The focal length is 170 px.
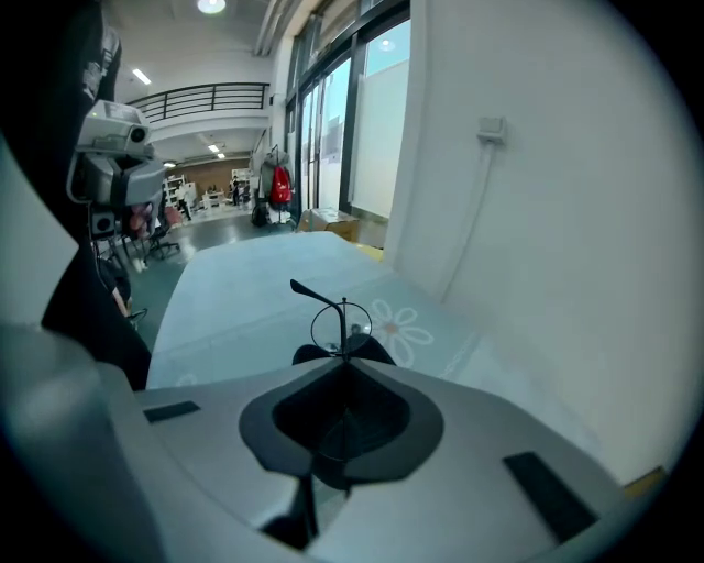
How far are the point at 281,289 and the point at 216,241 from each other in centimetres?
319.2

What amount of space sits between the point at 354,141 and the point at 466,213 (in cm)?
141.4

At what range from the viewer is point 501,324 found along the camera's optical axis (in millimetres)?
440

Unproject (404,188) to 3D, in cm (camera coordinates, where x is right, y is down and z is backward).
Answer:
(22.8, -37.7, -64.2)

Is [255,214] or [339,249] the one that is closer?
[339,249]

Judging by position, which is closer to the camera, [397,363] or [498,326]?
[397,363]

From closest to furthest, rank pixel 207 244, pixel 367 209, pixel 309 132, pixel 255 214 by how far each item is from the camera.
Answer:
pixel 367 209 → pixel 309 132 → pixel 207 244 → pixel 255 214

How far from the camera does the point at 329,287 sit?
377 millimetres

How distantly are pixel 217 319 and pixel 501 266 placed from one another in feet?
2.478

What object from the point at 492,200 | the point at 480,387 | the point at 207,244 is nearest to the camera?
the point at 480,387

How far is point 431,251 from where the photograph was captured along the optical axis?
629 millimetres

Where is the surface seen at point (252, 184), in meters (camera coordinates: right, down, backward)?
(-2.339, -2.193, -3.284)

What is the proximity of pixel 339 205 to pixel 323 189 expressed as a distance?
0.534 m

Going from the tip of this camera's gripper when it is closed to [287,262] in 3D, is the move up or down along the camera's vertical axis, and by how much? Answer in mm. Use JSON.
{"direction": "up", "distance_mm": 95}

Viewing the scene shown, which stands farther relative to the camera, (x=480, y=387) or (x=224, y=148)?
(x=224, y=148)

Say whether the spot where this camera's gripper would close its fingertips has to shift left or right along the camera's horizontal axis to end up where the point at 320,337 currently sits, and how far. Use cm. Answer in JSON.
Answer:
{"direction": "left", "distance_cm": 4.2}

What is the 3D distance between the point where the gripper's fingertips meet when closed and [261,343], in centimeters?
19.1

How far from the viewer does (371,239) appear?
159.3 cm

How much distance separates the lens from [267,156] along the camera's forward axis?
7.658 ft

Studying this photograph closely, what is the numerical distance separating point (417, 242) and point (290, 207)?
9.497 ft

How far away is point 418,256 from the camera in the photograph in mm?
687

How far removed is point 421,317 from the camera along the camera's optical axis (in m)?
0.315

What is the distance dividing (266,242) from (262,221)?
299.6cm

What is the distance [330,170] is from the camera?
175.6cm

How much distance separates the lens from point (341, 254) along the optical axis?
0.538 meters

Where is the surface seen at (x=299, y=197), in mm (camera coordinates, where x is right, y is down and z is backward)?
(-932, -1439, -2765)

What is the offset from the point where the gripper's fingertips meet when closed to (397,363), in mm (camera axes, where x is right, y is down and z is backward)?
(77, 77, -119)
